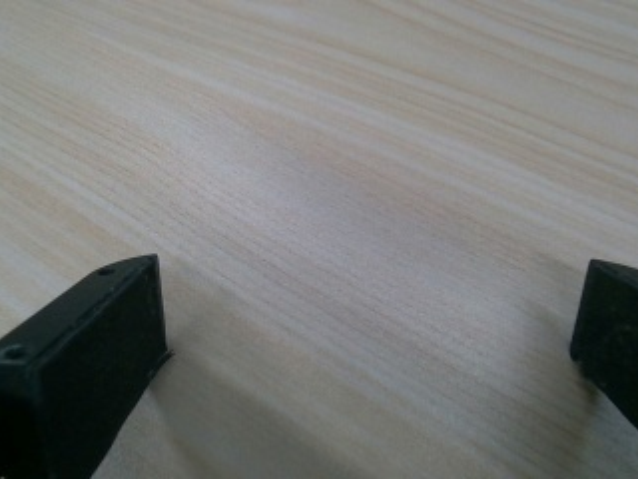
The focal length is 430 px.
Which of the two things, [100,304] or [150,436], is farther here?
[150,436]

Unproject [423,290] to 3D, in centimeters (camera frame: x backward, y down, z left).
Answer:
(-10.5, 1.2, -2.5)

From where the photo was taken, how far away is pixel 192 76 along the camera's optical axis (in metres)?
0.138

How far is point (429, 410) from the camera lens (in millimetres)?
93

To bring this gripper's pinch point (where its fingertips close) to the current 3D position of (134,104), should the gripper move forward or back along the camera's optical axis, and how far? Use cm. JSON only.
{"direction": "forward", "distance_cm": 2.1}

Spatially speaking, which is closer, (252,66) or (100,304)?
(100,304)

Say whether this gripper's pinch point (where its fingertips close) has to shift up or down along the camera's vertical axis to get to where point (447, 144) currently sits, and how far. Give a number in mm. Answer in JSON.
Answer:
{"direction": "up", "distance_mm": 34}

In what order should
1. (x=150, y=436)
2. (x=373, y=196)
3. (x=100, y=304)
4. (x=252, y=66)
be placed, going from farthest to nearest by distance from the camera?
(x=252, y=66)
(x=373, y=196)
(x=150, y=436)
(x=100, y=304)

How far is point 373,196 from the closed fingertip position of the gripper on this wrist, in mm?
19

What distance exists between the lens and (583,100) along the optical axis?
0.426 feet

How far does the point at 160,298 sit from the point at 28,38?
0.411 feet

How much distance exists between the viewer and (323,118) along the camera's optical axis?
0.129 meters

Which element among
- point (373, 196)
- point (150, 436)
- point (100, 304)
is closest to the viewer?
point (100, 304)

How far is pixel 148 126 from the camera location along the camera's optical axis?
0.129 m

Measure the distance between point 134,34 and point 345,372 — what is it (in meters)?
0.130

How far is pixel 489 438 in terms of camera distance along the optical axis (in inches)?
3.57

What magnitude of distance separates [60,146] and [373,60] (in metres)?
0.099

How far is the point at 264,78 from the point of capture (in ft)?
0.448

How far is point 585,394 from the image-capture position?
94 mm

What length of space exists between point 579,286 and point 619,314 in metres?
0.036

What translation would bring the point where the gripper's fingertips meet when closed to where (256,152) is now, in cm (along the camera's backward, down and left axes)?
(-1.2, -3.1, 2.8)

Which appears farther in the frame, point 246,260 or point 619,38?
point 619,38

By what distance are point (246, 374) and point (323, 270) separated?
3.0 cm

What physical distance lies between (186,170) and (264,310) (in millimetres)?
47

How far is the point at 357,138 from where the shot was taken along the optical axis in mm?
126

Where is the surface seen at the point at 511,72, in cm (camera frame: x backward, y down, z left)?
(-13.6, -5.3, -6.1)

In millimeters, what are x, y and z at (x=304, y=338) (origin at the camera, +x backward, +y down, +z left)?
(-101, 23, 3)
